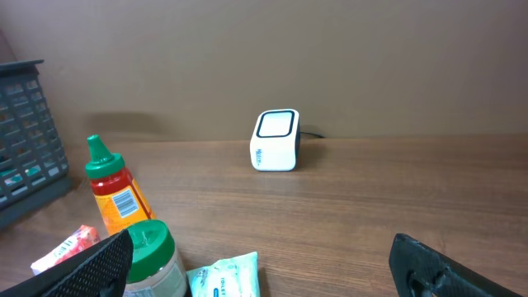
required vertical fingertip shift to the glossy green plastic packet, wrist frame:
16.2 cm down.
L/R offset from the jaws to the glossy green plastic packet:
3.5 cm left.
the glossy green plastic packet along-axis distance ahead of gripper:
11.8 cm.
